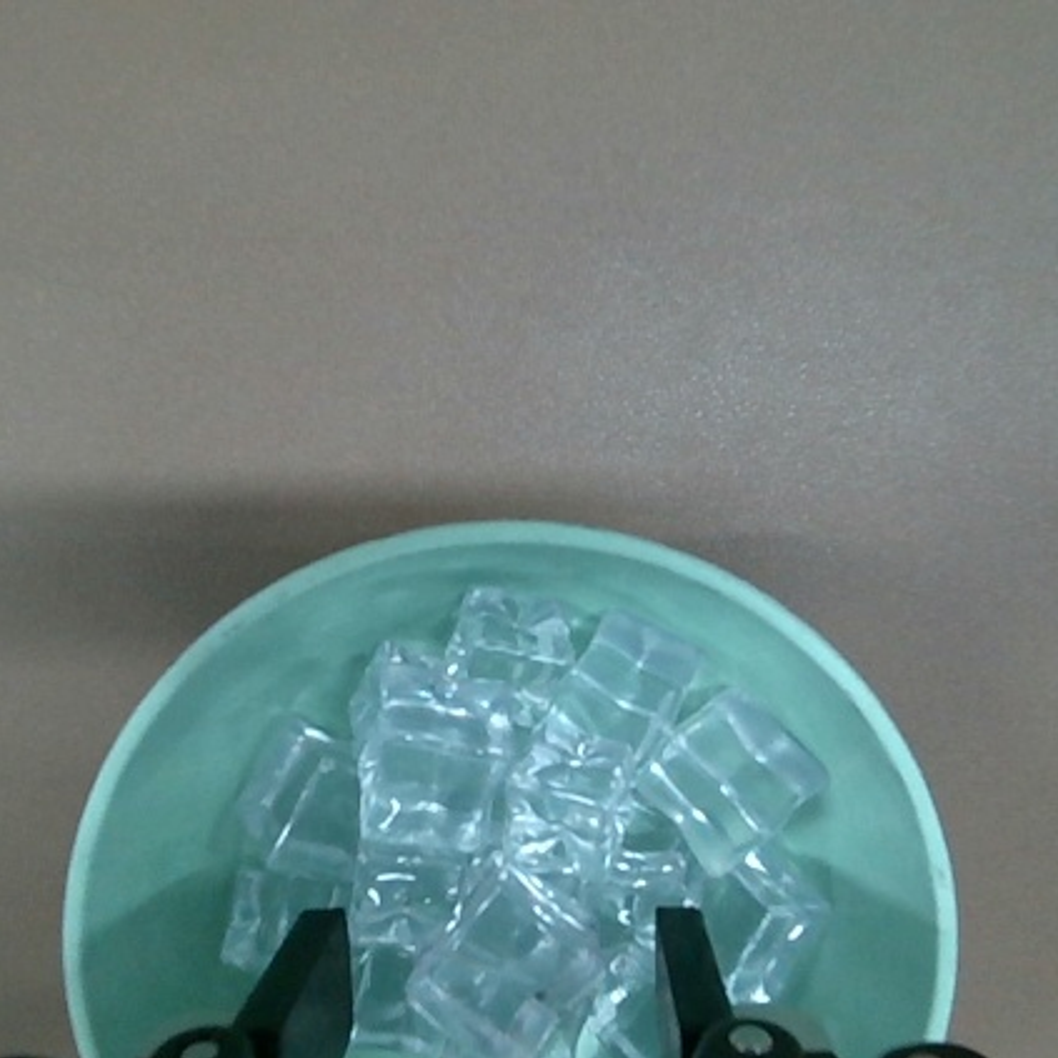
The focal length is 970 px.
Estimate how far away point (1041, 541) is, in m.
0.189
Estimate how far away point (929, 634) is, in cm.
19.1
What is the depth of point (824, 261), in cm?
18.2
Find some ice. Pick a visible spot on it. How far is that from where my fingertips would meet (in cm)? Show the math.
Where the fingertips would meet: at (499, 956), depth ≈ 16.4 cm
Ice: at (726, 776), depth ≈ 17.0 cm
Forward = object depth - fingertip depth = 17.0 - 16.4 = 0.6 cm
Right of the fingertips ≈ 3.9 cm
Down from the fingertips ≈ -3.0 cm
Distance = √(forward² + right² + down²) = √(0.6² + 3.9² + (-3.0)²) = 5.0 cm
